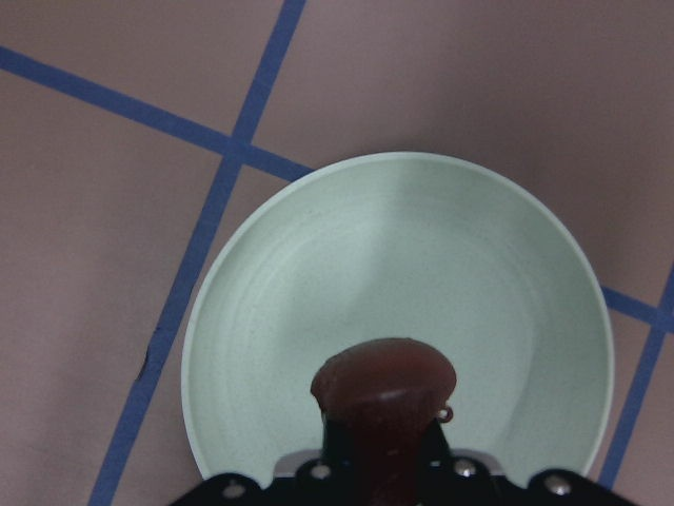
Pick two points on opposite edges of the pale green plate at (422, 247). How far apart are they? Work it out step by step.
Actual size ~ 19.3 cm
Opposite edges: (189, 319), (606, 317)
Apparent size = sqrt((606 - 189)**2 + (319 - 317)**2) = 417 px
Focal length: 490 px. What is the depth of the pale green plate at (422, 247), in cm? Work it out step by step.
Distance from the camera = focal length * actual size / apparent size = 490 * 19.3 / 417 = 22.7 cm
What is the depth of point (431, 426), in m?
0.138
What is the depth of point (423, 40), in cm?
24.8
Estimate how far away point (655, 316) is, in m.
0.264
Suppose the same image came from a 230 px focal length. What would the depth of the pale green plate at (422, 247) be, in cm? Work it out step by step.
Distance from the camera = focal length * actual size / apparent size = 230 * 19.3 / 417 = 10.6 cm
